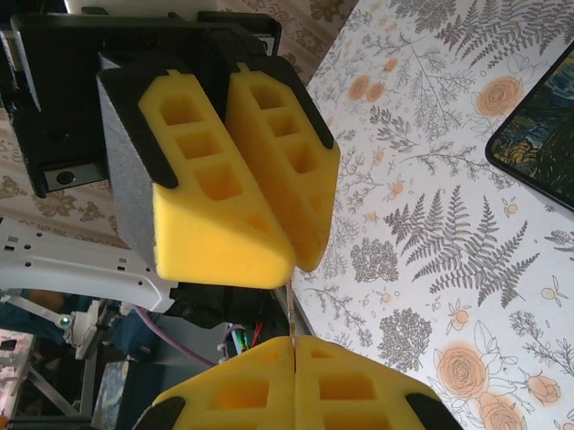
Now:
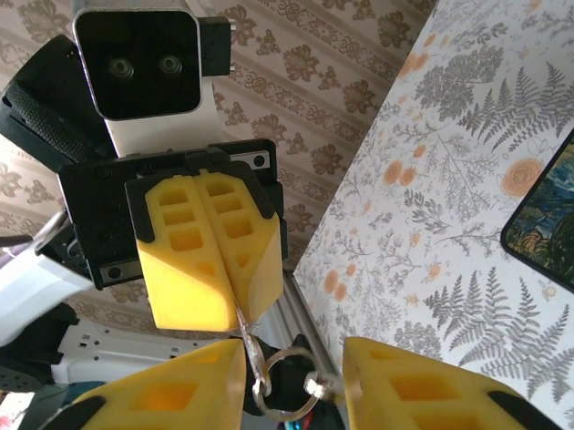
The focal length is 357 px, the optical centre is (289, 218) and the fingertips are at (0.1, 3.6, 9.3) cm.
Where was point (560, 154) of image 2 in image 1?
[563, 60]
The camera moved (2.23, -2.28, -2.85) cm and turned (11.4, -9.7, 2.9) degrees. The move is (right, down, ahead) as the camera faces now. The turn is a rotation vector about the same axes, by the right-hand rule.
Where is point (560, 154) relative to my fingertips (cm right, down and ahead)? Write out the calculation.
Same point in image 1: (563, 60)
Lens distortion: small
With the camera's turn undone = (563, 60) rotated by (-11.4, 9.7, -2.9) degrees = (639, 106)
Parallax in x = 639 - 560 = 79 px
Pixels from centre = 639 - 289 = 350 px
Depth = (focal length * move right - pixels from centre * move ahead) / parallax = (357 * 2.23 - 350 * (-2.85)) / 79 = (796.11 - (-997.5)) / 79 = 1793.61 / 79 = 22.7 cm
Right of the camera: about 17.5 cm
Down from the camera: about -4.1 cm
From the fingertips = (right, down, depth) - fingertips = (17.5, -4.1, 22.7) - (0.1, 3.6, 9.3) = (17.4, -7.7, 13.4) cm
Would closing now pinch that exact spot? no
